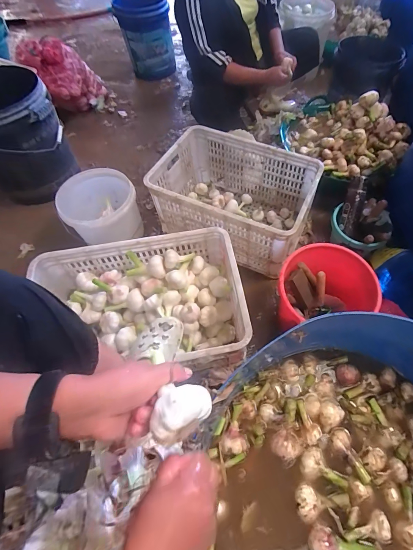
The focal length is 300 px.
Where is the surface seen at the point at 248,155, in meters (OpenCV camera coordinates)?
(0.170, -0.470, 1.117)

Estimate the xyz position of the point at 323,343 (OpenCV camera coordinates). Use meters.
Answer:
(0.290, 0.163, 0.718)

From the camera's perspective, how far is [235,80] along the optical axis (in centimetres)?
117.5

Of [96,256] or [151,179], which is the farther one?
[151,179]

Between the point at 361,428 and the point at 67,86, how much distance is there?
190.4 centimetres

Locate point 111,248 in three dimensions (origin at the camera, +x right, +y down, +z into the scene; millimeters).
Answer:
(-255, -81, 877)

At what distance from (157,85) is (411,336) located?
5.920 feet

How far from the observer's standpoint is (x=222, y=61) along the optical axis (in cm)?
110.9

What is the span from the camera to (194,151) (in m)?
1.199

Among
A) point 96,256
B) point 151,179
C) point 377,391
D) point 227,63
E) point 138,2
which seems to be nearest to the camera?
point 377,391

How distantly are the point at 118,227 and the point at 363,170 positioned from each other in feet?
3.210

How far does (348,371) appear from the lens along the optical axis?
70.8 centimetres

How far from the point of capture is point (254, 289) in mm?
1074

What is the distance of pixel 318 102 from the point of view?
4.394 feet

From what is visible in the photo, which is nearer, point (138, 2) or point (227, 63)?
point (227, 63)

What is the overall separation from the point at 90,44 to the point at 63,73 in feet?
3.331

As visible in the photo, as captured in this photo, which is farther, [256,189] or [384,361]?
[256,189]

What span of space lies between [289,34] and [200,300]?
145.3cm

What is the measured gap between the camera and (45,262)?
2.927 feet

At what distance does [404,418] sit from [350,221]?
24.70 inches

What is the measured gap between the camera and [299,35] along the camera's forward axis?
1391 mm

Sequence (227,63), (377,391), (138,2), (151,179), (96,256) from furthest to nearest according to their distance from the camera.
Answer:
(138,2) → (227,63) → (151,179) → (96,256) → (377,391)

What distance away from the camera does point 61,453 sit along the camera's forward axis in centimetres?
32.6
